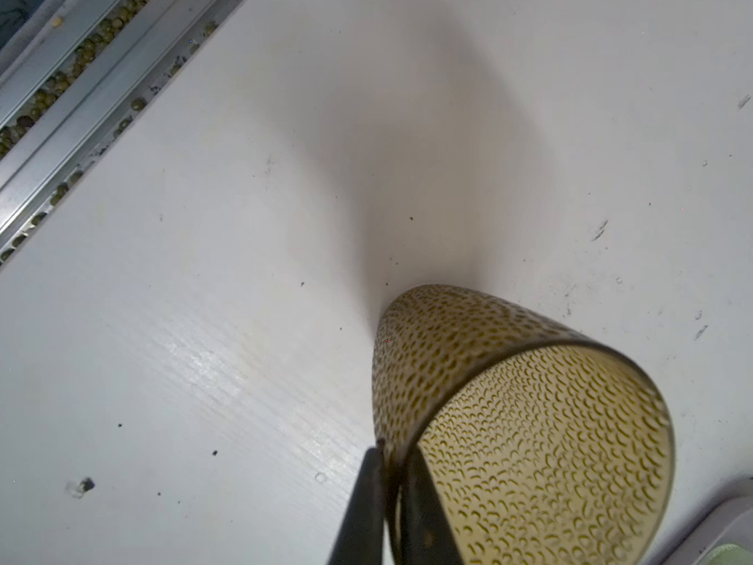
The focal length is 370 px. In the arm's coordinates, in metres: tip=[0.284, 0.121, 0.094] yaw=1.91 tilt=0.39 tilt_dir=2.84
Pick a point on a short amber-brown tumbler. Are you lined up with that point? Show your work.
Short amber-brown tumbler: at (585, 457)
Spot straight below the gripper: (344, 341)
Gap right in the picture ~ 0.066 m
Gap up in the picture ~ -0.013 m
Picture right, in the arm's axes = (cos(yaw), sin(yaw)) = (cos(1.91), sin(1.91)) = (-0.333, 0.943)
Picture up, in the arm's axes = (-sin(yaw), cos(yaw)) = (-0.943, -0.333)
Move = gap right * picture right + gap up * picture up = 0.066 * (-0.333, 0.943) + (-0.013) * (-0.943, -0.333) = (-0.010, 0.067) m
Target = tip + move = (0.284, 0.121) + (-0.010, 0.067) = (0.274, 0.188) m
Length of the move = sqrt((-0.010)**2 + 0.067**2) = 0.068 m
Lined up (within 0.02 m)? 0.068 >= 0.02, so no
